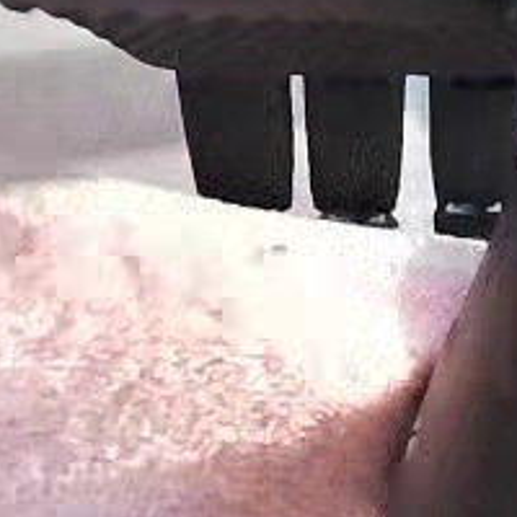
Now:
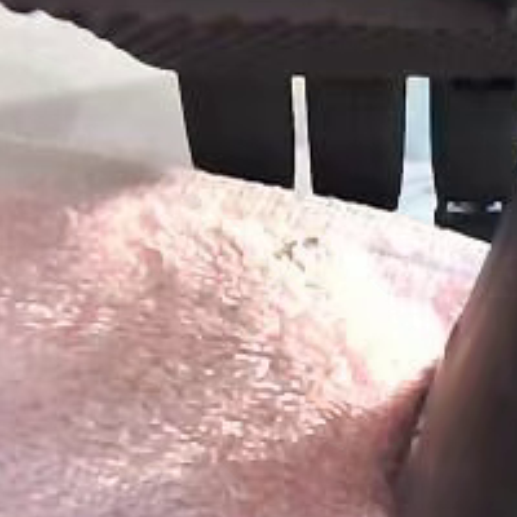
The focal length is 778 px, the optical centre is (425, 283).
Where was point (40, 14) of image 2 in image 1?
on the gripper
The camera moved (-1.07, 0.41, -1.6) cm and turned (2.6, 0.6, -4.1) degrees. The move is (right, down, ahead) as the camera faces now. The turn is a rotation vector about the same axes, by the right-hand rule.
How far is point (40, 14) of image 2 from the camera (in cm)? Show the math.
In image 1: it moves with the camera, so can't triangulate
Depth ≈ 5.2 cm
